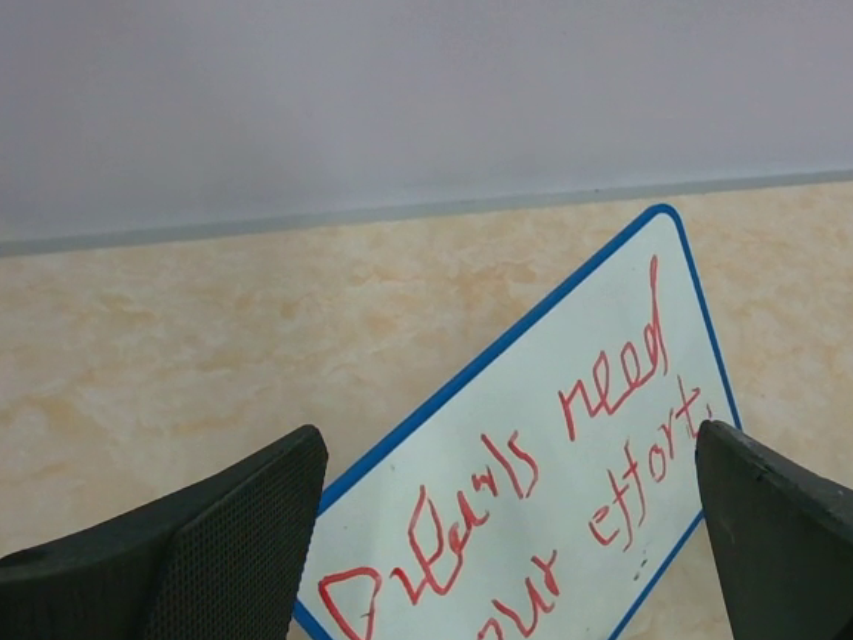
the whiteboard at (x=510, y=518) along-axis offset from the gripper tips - 6.3 centimeters
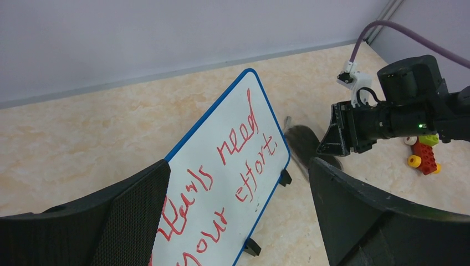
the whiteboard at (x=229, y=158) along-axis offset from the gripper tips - 11.0 centimeters
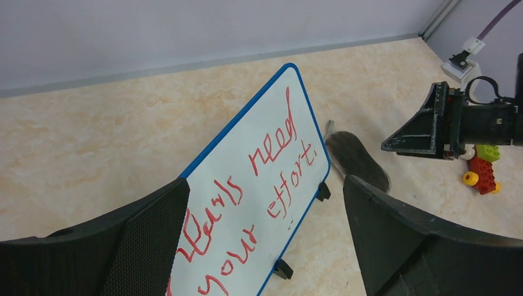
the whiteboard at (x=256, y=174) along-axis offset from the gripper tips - 9.9 centimeters
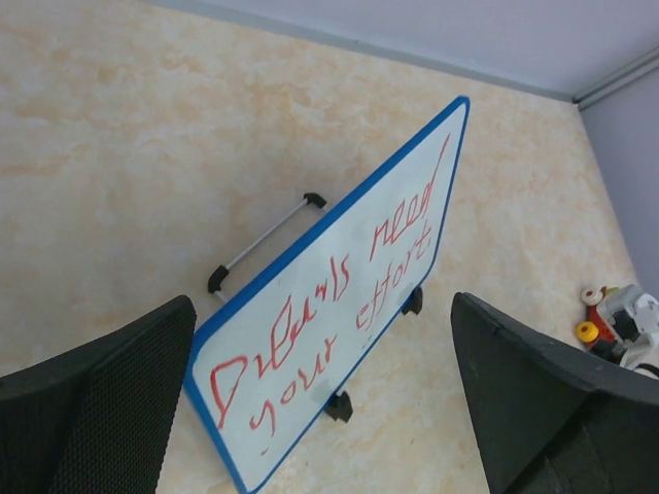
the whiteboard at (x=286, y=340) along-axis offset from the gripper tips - 4.7 centimeters
